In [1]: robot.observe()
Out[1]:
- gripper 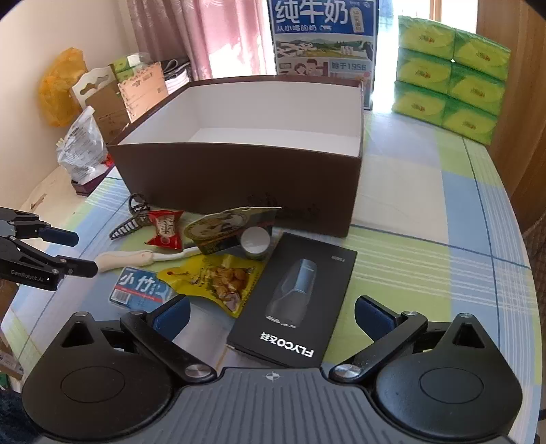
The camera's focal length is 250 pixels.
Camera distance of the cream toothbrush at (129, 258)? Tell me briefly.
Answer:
Roughly 29.7 centimetres.
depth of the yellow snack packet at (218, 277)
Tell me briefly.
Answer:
Depth: 26.4 centimetres.
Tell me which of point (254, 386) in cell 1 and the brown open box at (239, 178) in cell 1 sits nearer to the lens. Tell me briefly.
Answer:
Point (254, 386) in cell 1, it seems.
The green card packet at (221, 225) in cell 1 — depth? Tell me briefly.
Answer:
Depth: 24.2 centimetres.
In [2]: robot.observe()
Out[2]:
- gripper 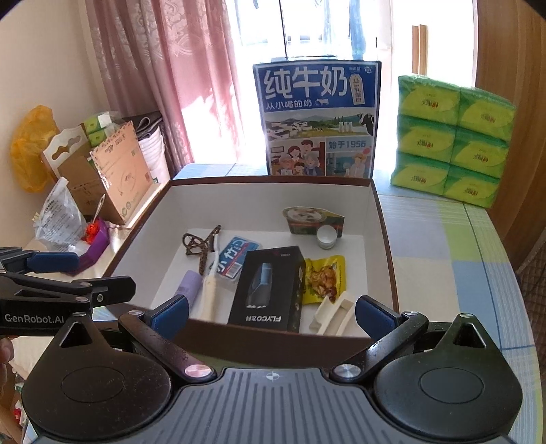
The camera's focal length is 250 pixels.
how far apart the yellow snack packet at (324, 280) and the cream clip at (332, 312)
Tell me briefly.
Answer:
5.8 centimetres
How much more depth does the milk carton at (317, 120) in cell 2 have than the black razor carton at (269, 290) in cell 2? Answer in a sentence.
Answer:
Depth difference is 11.2 centimetres.
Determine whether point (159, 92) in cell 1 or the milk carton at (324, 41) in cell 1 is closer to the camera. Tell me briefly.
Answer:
The milk carton at (324, 41) in cell 1, I think.
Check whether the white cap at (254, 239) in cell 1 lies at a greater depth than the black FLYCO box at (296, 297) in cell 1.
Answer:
Yes
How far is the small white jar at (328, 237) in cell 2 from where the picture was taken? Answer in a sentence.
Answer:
Its depth is about 39.4 centimetres.
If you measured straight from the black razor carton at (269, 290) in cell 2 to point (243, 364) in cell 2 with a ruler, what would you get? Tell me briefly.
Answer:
roughly 10.3 centimetres
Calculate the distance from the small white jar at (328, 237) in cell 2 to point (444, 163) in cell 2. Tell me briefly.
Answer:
Straight line: 31.7 centimetres.
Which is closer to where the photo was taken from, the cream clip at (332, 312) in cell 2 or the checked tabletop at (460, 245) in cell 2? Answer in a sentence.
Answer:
That would be the cream clip.
